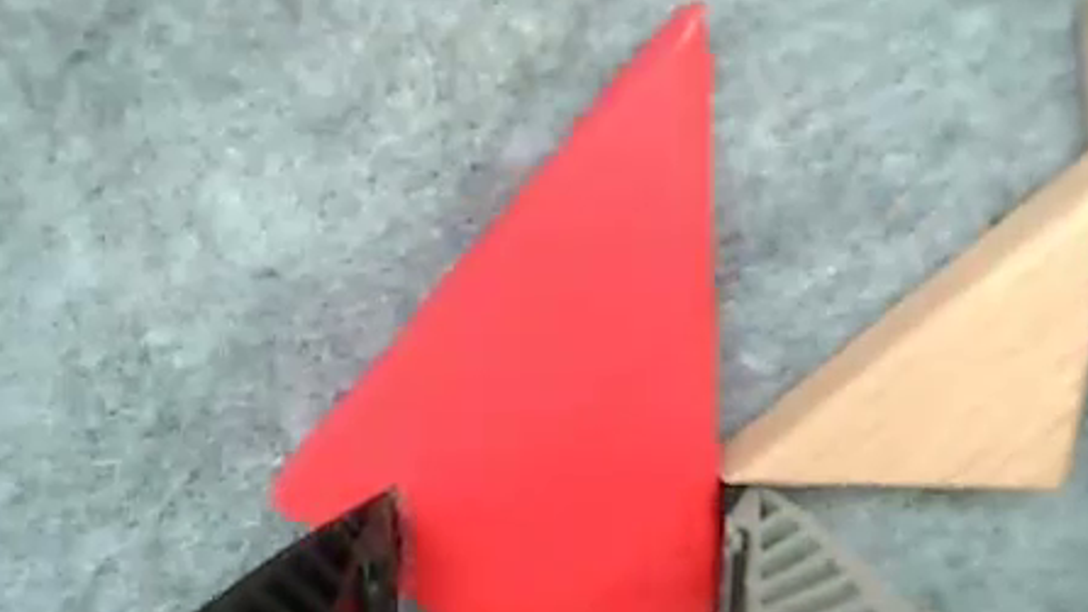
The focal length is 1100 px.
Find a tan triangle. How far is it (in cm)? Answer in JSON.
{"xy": [957, 379], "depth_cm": 11.4}
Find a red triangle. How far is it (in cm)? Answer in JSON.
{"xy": [564, 437], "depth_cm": 11.6}
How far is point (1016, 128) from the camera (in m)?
0.109
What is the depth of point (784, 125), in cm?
10.9
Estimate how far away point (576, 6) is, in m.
0.106
